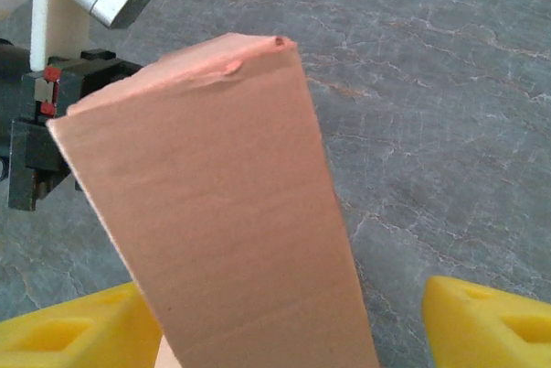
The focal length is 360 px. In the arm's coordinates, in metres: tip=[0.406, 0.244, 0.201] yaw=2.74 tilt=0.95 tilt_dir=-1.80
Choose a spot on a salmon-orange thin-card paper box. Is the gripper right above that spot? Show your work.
Salmon-orange thin-card paper box: pixel (196, 158)
Where the gripper would land: (292, 294)
Gap right in the image ≈ -0.005 m
Gap up in the image ≈ 0.016 m
Image right, in the arm's axes = (cos(yaw), sin(yaw)) = (cos(2.74), sin(2.74)) = (-0.920, 0.391)
Image up, in the arm's axes = (-sin(yaw), cos(yaw)) = (-0.391, -0.920)
Move = gap right * image right + gap up * image up = -0.005 * (-0.920, 0.391) + 0.016 * (-0.391, -0.920) = (-0.002, -0.017) m
New position = tip + move = (0.406, 0.244) + (-0.002, -0.017) = (0.404, 0.227) m
Length of the move = sqrt((-0.002)^2 + (-0.017)^2) = 0.017 m
Lined up (within 0.02 m)? 0.017 < 0.02, so yes
